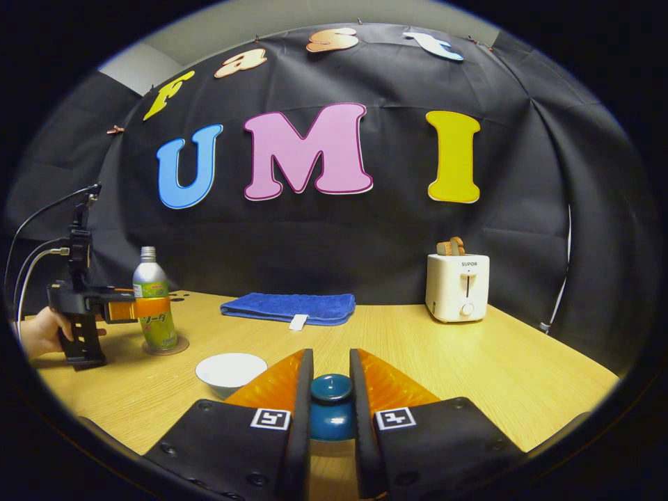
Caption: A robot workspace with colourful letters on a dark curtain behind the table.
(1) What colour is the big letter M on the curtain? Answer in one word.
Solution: Pink
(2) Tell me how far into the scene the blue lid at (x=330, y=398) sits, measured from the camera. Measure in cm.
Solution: 8.5 cm
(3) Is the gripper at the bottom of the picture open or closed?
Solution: Partly open, around a blue pot
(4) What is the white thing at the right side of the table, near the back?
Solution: It is a white toaster with bread sticking out of the top.
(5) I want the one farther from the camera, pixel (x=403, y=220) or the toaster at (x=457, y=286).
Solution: Pixel (x=403, y=220)
